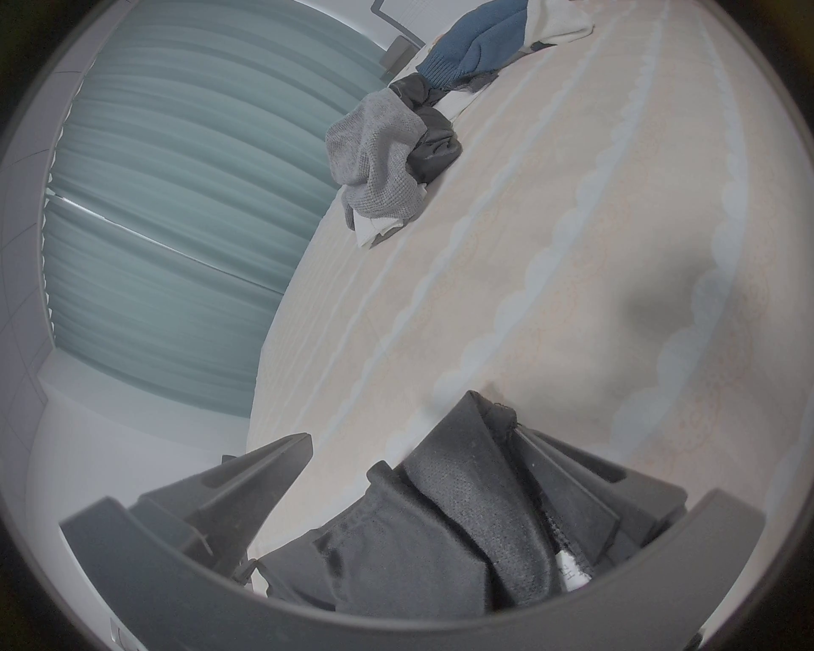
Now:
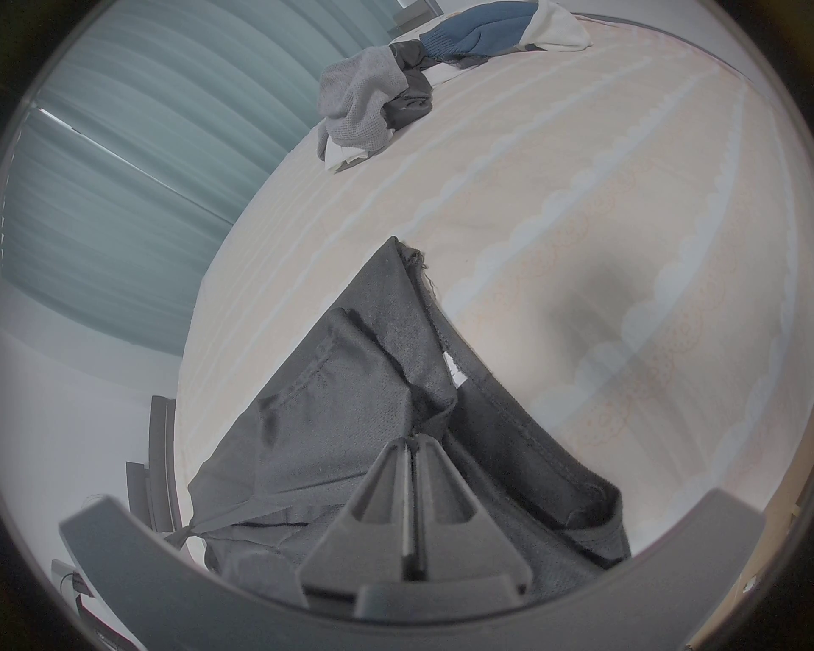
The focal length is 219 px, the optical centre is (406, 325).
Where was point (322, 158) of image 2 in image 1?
[353, 229]
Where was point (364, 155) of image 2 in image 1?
[399, 224]
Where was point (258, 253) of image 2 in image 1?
[307, 339]
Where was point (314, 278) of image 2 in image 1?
[373, 400]
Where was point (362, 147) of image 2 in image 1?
[394, 216]
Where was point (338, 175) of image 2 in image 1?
[374, 251]
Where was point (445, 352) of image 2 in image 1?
[566, 550]
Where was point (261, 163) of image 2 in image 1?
[298, 231]
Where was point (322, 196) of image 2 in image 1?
[362, 279]
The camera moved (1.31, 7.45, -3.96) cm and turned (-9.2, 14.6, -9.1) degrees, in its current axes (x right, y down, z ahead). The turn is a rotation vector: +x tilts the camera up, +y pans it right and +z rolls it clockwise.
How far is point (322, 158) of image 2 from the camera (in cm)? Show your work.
Match in image 1: (353, 229)
Lens distortion: too large to triangulate
Depth ≈ 34.8 cm
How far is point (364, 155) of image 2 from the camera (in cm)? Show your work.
Match in image 1: (399, 224)
Lens distortion: too large to triangulate
Depth ≈ 24.9 cm
